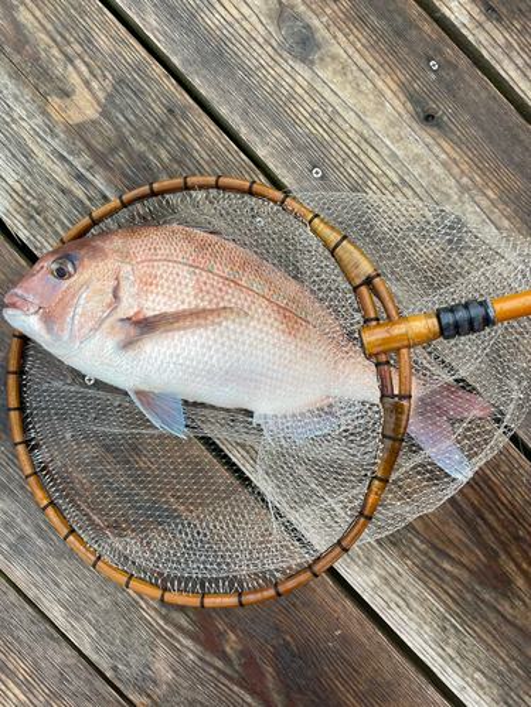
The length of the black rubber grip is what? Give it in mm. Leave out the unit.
32
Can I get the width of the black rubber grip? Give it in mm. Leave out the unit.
17
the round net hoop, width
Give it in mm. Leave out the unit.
263
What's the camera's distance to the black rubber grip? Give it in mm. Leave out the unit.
395
